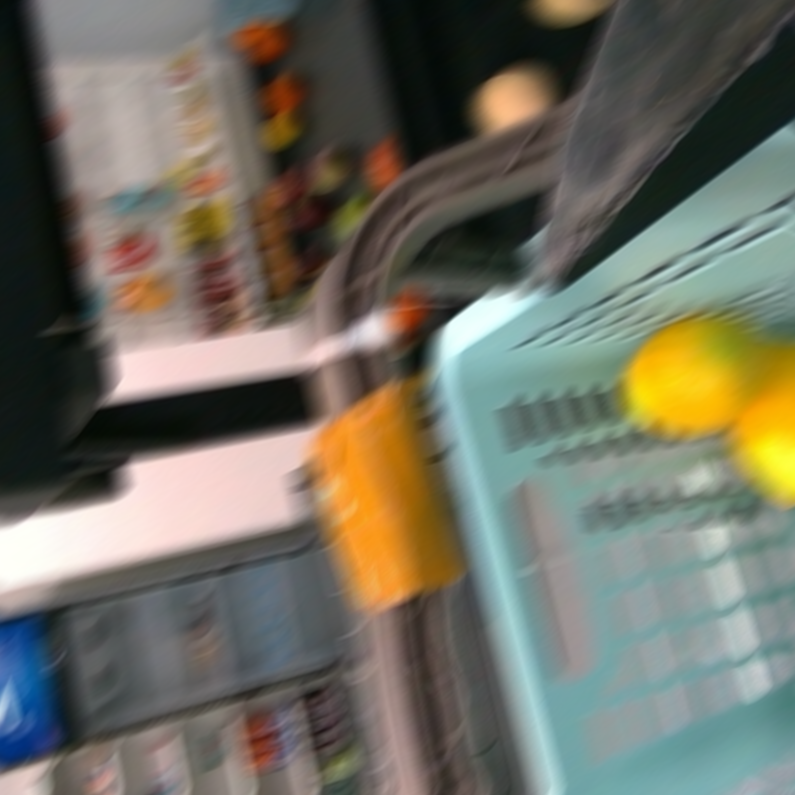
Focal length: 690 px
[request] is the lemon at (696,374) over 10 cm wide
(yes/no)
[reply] No.
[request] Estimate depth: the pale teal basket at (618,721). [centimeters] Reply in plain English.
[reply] That's 35 cm.
